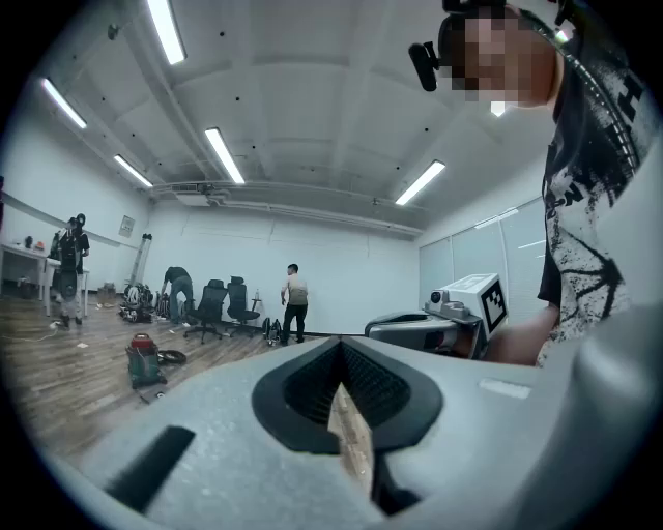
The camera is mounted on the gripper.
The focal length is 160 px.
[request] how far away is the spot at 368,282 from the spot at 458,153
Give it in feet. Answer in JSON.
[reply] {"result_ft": 10.9}
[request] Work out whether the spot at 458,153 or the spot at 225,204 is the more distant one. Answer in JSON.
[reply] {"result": "spot at 225,204"}
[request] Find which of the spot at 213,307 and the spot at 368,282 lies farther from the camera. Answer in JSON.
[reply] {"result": "spot at 368,282"}
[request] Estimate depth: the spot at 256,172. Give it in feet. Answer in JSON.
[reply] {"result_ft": 10.4}
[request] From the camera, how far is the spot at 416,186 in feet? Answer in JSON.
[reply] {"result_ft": 7.2}
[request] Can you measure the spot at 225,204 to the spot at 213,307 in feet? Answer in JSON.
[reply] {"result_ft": 7.6}
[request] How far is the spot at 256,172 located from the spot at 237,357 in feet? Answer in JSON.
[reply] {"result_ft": 12.4}
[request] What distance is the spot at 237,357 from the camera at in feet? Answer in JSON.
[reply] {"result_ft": 5.8}
